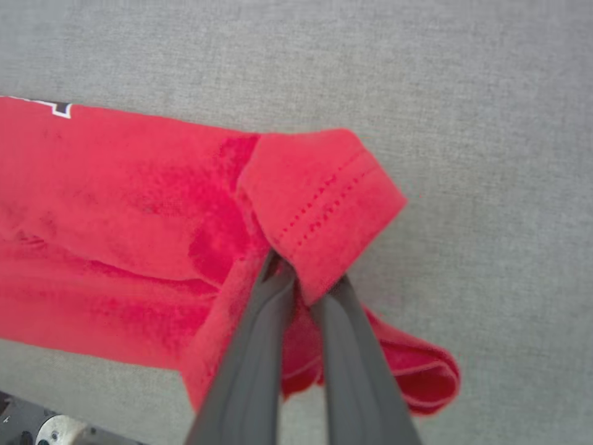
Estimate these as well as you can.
Find the distance between the garment at (91, 186) and the camera. (Unit: centimetres) Digits only.
17.0
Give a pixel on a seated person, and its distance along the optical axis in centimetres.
not in the image
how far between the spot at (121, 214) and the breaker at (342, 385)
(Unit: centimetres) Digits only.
no breaker in this image
